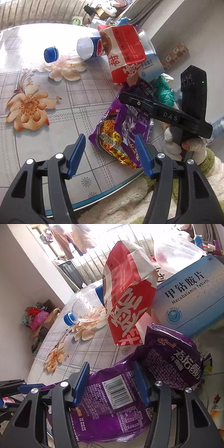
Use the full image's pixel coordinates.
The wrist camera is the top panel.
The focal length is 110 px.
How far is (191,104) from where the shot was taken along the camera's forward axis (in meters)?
0.123

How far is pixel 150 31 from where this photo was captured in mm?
1078

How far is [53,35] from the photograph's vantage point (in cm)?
25.3

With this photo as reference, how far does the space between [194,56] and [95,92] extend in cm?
185.5

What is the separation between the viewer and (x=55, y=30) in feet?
0.901

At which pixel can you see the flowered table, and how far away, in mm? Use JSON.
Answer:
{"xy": [24, 137], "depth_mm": 110}

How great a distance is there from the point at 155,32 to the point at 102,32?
1.356 m

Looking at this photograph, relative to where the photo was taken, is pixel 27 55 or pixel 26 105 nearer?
pixel 26 105

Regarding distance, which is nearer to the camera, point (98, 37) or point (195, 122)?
point (195, 122)

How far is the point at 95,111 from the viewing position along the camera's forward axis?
193 mm

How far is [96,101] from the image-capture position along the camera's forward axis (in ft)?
0.669

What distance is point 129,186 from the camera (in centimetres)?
14.7

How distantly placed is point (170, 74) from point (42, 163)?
78.67 inches

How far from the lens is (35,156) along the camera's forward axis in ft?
0.353

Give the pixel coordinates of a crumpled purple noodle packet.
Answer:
(122,136)

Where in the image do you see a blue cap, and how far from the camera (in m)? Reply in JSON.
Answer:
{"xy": [50, 54], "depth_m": 0.111}

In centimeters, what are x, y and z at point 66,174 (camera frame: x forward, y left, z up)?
(6.2, 3.3, -4.5)

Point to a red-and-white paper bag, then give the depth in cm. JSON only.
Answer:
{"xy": [124, 51], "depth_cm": 20.8}

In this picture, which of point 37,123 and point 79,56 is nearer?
point 37,123

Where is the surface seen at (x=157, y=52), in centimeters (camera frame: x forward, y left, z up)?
(141.5, -73.8, 96.1)

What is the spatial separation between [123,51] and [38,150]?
0.808 feet
